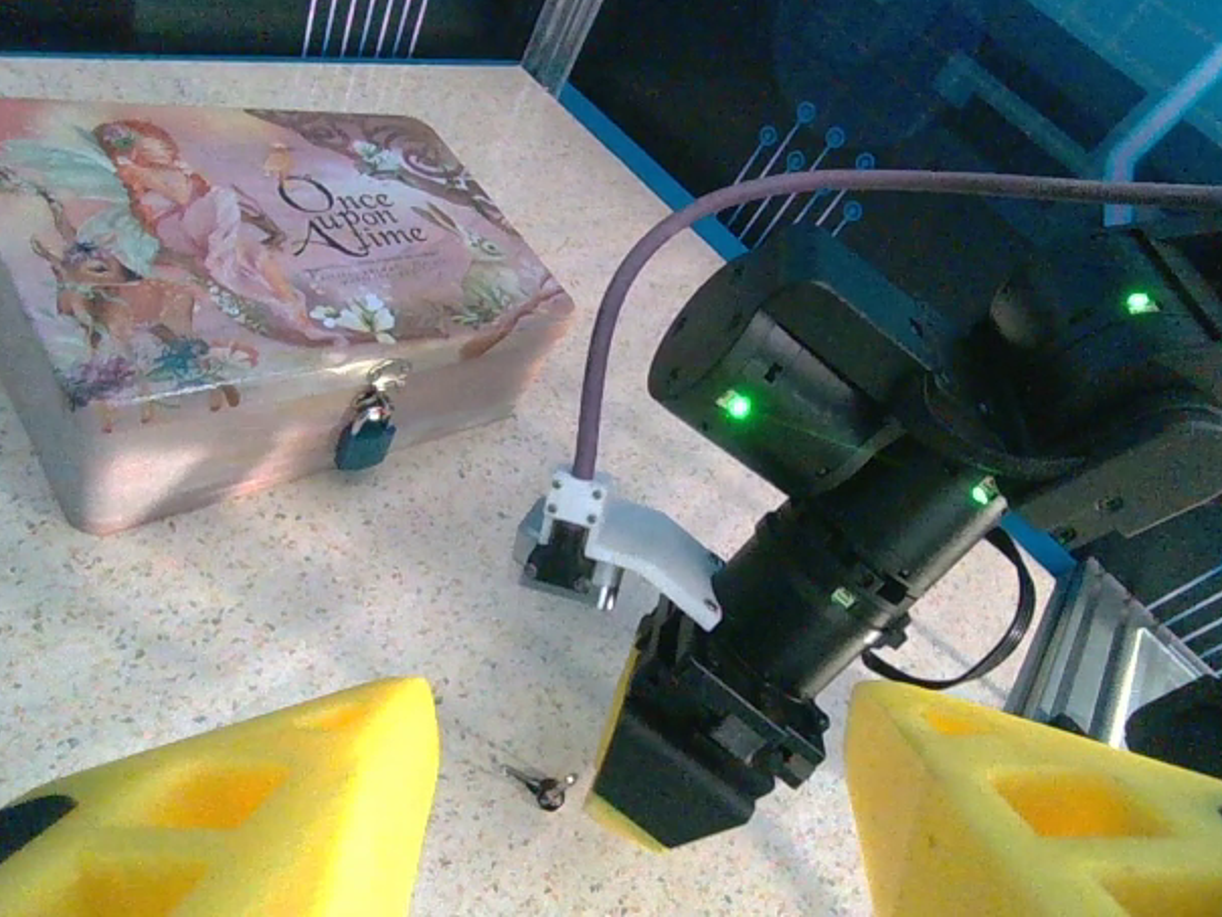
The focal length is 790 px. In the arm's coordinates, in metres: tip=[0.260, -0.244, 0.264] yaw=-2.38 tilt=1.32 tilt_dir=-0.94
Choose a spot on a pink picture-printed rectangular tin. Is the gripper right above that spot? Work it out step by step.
Pink picture-printed rectangular tin: at (205, 278)
Spot straight below the gripper: below the picture
Error right in the picture ≈ -0.122 m
Error up in the picture ≈ 0.234 m
Picture right, in the arm's axes = (cos(yaw), sin(yaw)) = (cos(-2.38), sin(-2.38)) = (-0.724, -0.690)
Picture up, in the arm's axes = (-sin(yaw), cos(yaw)) = (0.690, -0.724)
Move = error right * picture right + error up * picture up = -0.122 * (-0.724, -0.690) + 0.234 * (0.690, -0.724) = (0.250, -0.085) m
Goal = tip + move = (0.260, -0.244) + (0.250, -0.085) = (0.510, -0.329) m
Length of the move = sqrt(0.250^2 + (-0.085)^2) = 0.264 m
Lined up (within 0.02 m)? 0.264 >= 0.02, so no
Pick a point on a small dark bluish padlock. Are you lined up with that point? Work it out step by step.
Small dark bluish padlock: at (367, 440)
Spot straight below the gripper: below the picture
Error right in the picture ≈ -0.038 m
Error up in the picture ≈ 0.223 m
Picture right, in the arm's axes = (cos(yaw), sin(yaw)) = (cos(-2.38), sin(-2.38)) = (-0.724, -0.690)
Picture up, in the arm's axes = (-sin(yaw), cos(yaw)) = (0.690, -0.724)
Move = error right * picture right + error up * picture up = -0.038 * (-0.724, -0.690) + 0.223 * (0.690, -0.724) = (0.181, -0.135) m
Goal = tip + move = (0.260, -0.244) + (0.181, -0.135) = (0.441, -0.379) m
Length of the move = sqrt(0.181^2 + (-0.135)^2) = 0.226 m
Lined up (within 0.02 m)? 0.226 >= 0.02, so no
